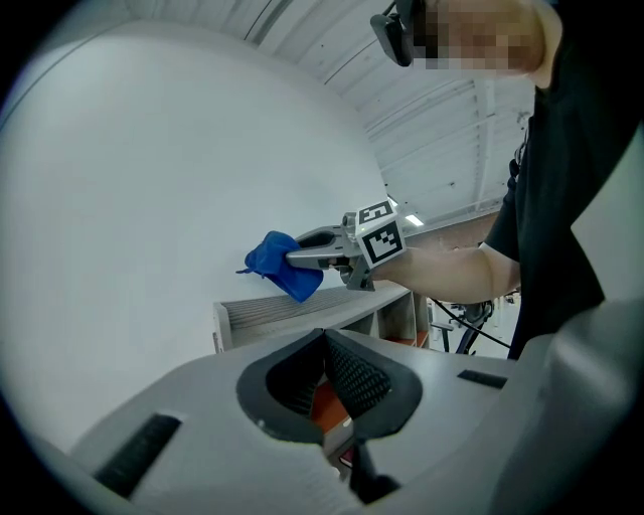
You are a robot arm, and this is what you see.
Query: Work out how much farther point [430, 190] lies from the camera than point [261, 130] does. Report lengths in centimeters.
Result: Roughly 234.8 centimetres.
Query: Does point [353, 311] sit beyond the 20 centimetres mark from the camera? (yes/no)
Result: Yes.
Query: How far away from the viewer does point [202, 179] sit? Report lengths in centimeters.
Result: Roughly 25.5 centimetres.
Query: What's the camera depth reading for point [331, 359]? Report lengths in centimeters.
Result: Roughly 9.5 centimetres.
Query: Taking 30 centimetres as the threshold, is point [310, 155] beyond it from the camera? (yes/no)
Result: Yes.
Query: How far away from the viewer does point [271, 206] sit? Report lengths in centimeters.
Result: Roughly 36.1 centimetres.
Query: Point [353, 311] from point [331, 359], distance? Report lengths in centimeters.
Result: Roughly 24.0 centimetres.
